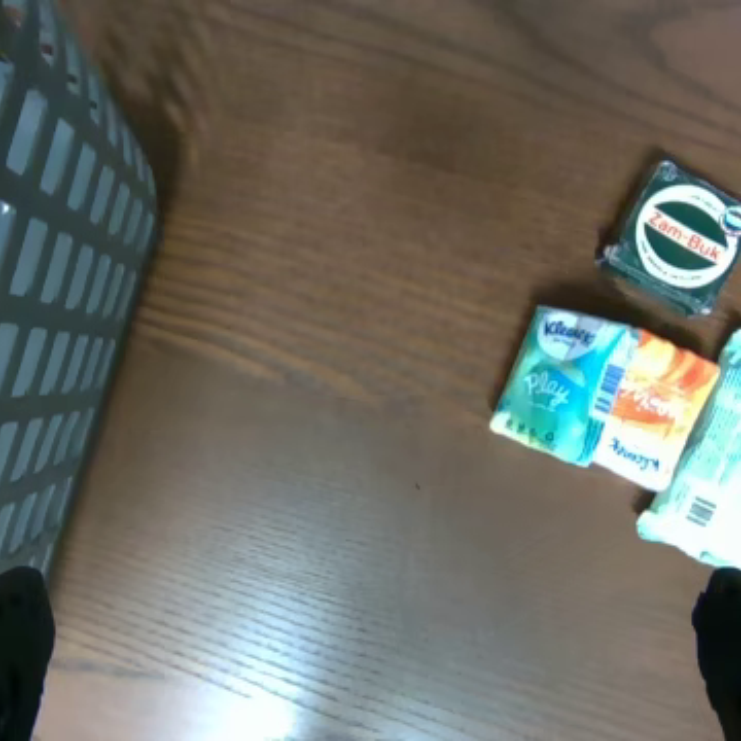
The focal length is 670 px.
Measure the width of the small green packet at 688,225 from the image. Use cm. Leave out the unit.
6.3

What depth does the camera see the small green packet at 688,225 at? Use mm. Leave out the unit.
358

